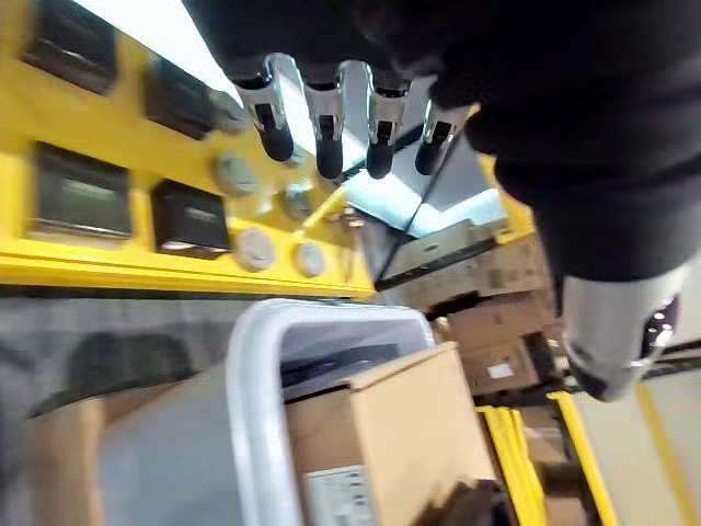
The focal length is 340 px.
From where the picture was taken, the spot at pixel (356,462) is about 0.211 m away.
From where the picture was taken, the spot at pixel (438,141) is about 0.137 m away.
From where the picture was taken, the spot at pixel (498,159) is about 0.062 m away.
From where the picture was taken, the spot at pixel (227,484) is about 0.202 m away.
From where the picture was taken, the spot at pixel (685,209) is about 0.050 m away.
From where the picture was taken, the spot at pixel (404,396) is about 0.294 m away.
